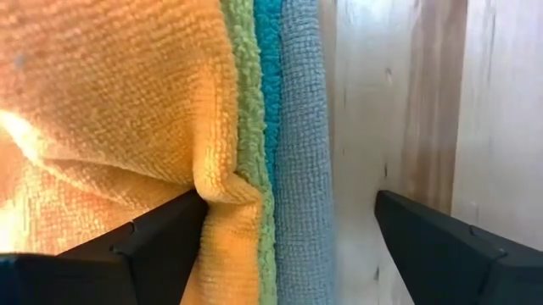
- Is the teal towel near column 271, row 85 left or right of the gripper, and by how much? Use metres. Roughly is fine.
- 0.01 meters left
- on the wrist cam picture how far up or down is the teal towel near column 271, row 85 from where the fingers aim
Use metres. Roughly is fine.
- 0.05 meters up
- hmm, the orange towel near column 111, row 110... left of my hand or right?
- Left
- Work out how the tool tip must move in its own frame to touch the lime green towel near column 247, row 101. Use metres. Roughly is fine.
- 0.02 meters left / 0.04 meters up / 0.01 meters back
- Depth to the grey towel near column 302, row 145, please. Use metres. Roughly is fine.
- 0.10 meters
